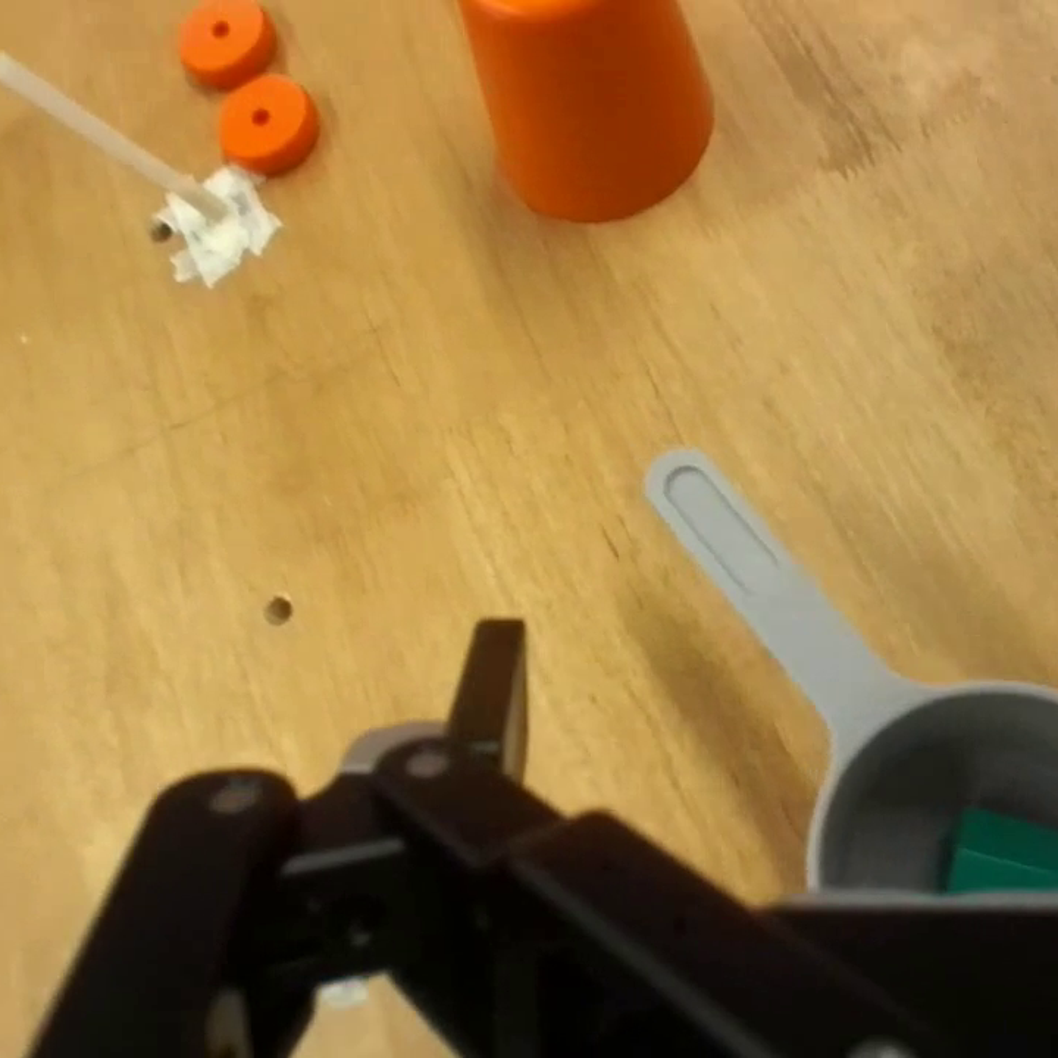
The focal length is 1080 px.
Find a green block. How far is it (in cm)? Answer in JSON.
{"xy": [1011, 857], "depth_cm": 25.0}
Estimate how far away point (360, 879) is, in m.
0.11
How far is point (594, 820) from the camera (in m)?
0.10
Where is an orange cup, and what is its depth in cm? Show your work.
Position in the image: (594, 85)
Endpoints: (491, 121), (701, 69)
Span in pixels = √((701 − 491)² + (121 − 69)²) = 216 px
Real span ≈ 6.9 cm
Distance = focal length × real span ÷ span in pixels = 1080 × 6.9 ÷ 216 = 34.5 cm
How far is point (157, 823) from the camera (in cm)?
10.4
